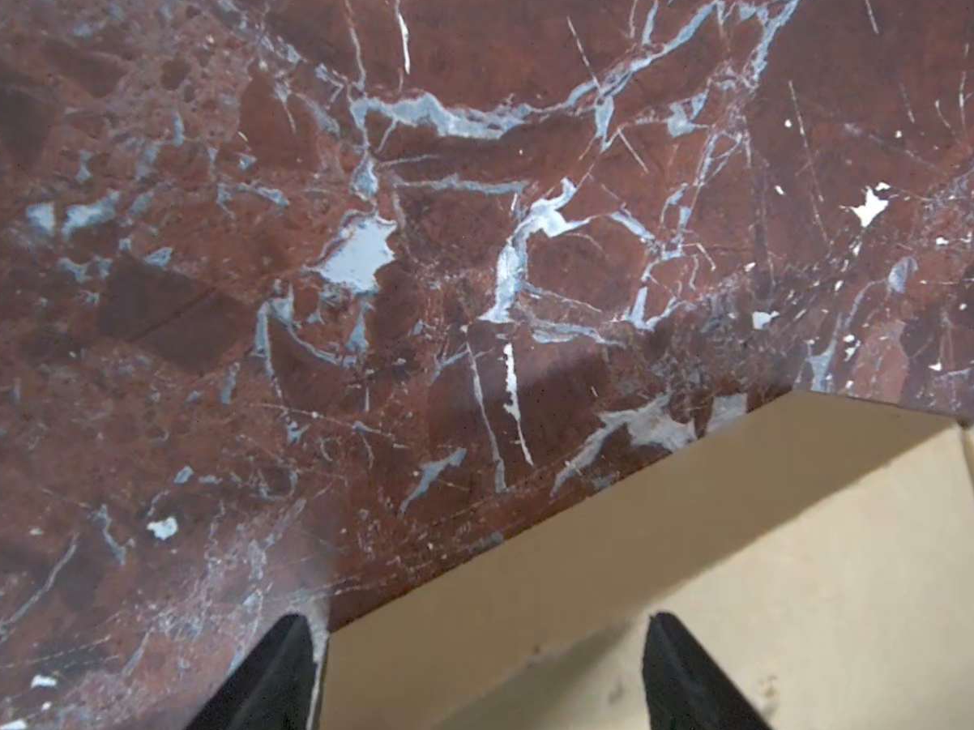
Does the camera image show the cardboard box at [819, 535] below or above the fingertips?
Above.

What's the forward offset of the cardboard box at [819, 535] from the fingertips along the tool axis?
About 0.017 m.

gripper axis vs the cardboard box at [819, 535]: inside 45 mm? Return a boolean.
False

